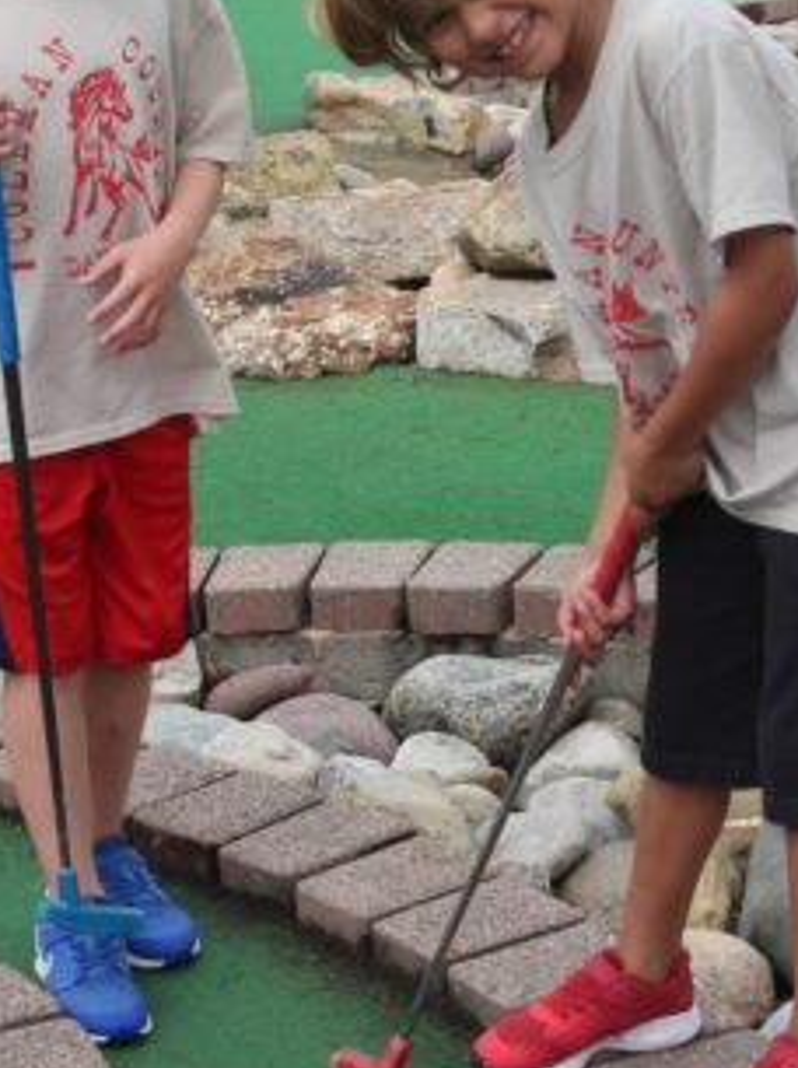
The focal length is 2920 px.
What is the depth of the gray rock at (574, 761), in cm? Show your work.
Edge pixels: (524, 785), (639, 761)
True size ≈ 15.3 cm
Size in the image = sqrt((639 - 524)^2 + (785 - 761)^2) = 117 px
Depth = focal length * true size / size in the image = 2920 * 15.3 / 117 = 381.8 cm
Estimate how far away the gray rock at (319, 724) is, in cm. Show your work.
Edge pixels: (262, 713), (394, 755)
True size ≈ 18.6 cm
Size in the image = sqrt((394 - 262)^2 + (755 - 713)^2) = 139 px
Depth = focal length * true size / size in the image = 2920 * 18.6 / 139 = 390.7 cm
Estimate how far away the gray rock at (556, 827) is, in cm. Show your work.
Edge pixels: (490, 877), (608, 784)
True size ≈ 18.2 cm
Size in the image = sqrt((608 - 490)^2 + (877 - 784)^2) = 150 px
Depth = focal length * true size / size in the image = 2920 * 18.2 / 150 = 354.3 cm
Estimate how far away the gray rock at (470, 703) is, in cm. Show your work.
Edge pixels: (383, 709), (541, 709)
True size ≈ 21.1 cm
Size in the image = 541 - 383 = 158 px
Depth = focal length * true size / size in the image = 2920 * 21.1 / 158 = 389.9 cm
